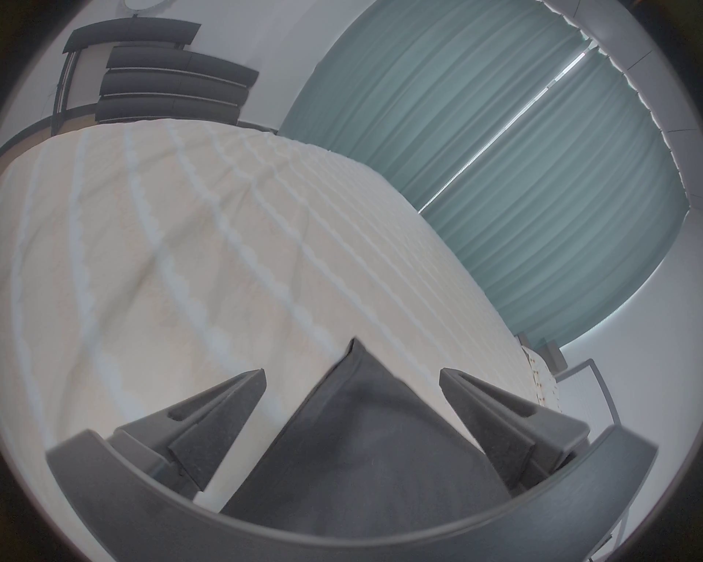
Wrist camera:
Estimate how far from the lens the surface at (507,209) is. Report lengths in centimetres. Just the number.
101.8

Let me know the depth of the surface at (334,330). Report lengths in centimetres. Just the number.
19.1

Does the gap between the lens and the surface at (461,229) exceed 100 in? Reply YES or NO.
NO.

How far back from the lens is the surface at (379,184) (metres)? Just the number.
0.823

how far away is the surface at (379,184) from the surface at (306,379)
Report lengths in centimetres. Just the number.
88.0

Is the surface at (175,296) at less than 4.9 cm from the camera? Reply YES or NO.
NO.

